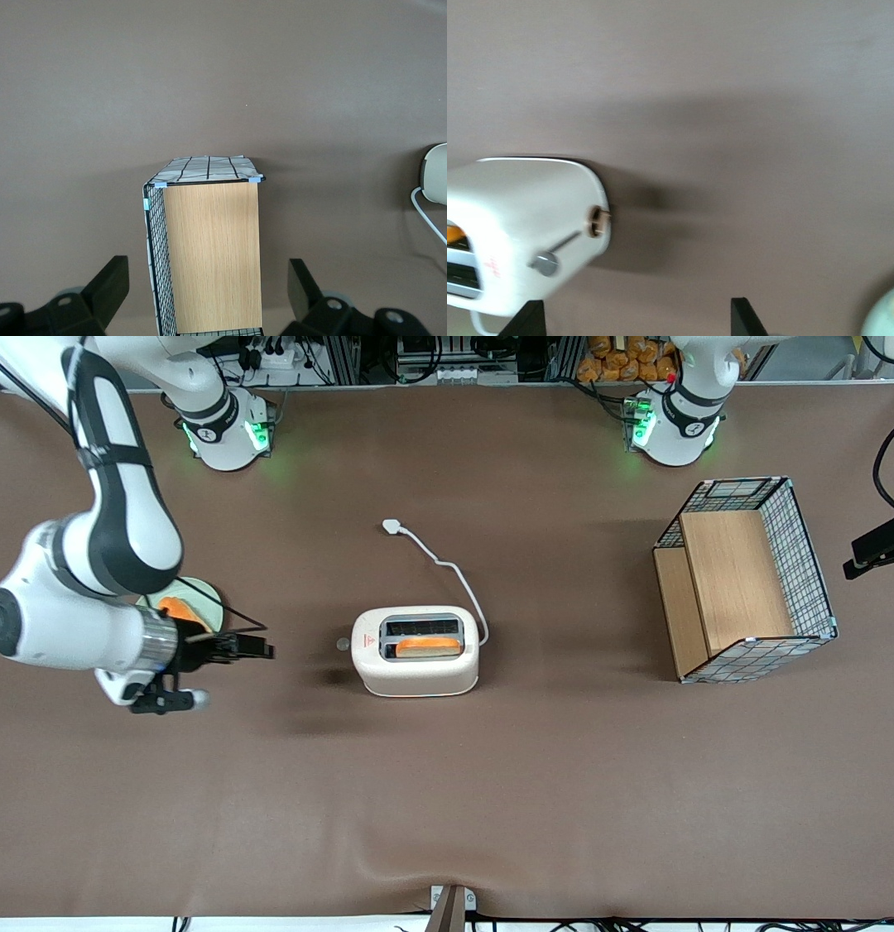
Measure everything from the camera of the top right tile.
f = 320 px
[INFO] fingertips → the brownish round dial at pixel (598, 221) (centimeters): 23.9
